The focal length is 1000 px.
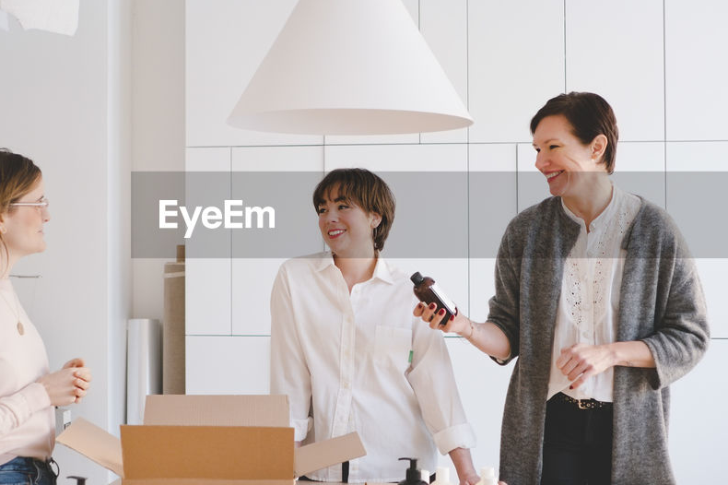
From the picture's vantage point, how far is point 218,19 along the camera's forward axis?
3.87 meters

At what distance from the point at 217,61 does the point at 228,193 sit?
0.52 m

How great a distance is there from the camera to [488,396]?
3.83m

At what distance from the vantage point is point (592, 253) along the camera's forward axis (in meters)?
2.36

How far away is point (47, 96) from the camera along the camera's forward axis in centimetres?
393

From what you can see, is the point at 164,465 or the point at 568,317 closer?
the point at 164,465

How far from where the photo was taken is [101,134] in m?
3.91

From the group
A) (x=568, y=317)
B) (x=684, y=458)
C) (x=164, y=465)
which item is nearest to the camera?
(x=164, y=465)

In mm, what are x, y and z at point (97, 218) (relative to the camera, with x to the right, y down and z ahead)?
(-1066, -93, 3929)

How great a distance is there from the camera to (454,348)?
12.6 feet

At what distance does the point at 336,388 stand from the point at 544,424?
484 mm

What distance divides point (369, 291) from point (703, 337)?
761 mm

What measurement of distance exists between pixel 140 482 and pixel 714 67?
9.29 ft

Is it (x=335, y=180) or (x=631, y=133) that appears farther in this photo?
(x=631, y=133)

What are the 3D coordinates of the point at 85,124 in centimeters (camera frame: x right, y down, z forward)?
(-112, -47, 392)

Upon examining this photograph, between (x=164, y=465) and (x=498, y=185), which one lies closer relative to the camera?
(x=164, y=465)

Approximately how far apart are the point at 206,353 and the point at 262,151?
2.68 feet

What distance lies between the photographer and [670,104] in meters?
3.78

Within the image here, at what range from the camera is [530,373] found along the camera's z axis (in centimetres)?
234

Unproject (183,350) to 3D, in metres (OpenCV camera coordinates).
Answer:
(-0.73, 0.44, 4.03)

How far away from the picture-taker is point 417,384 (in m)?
2.39

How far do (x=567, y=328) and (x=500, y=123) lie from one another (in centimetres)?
165

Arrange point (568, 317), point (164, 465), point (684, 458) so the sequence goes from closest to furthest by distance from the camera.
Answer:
point (164, 465)
point (568, 317)
point (684, 458)
